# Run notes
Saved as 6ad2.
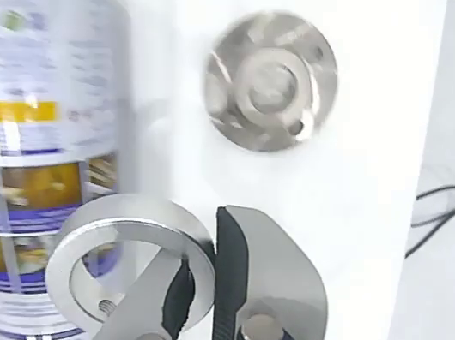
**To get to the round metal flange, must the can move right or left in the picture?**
Right.

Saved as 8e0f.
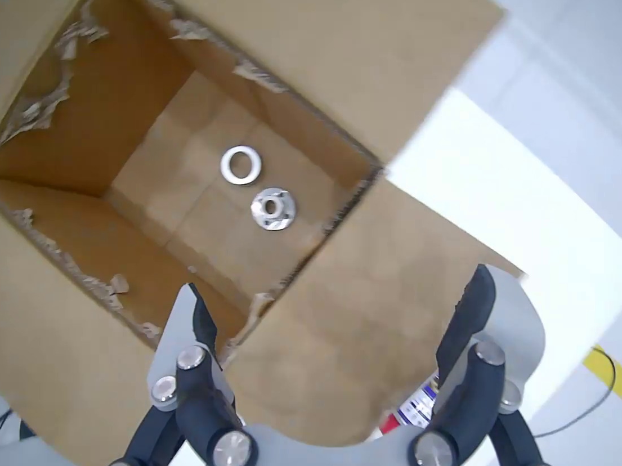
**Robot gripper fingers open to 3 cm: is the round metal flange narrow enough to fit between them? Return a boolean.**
False

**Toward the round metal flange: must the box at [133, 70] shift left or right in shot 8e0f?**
Right.

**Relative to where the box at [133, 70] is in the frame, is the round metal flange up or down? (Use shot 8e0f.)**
Down.

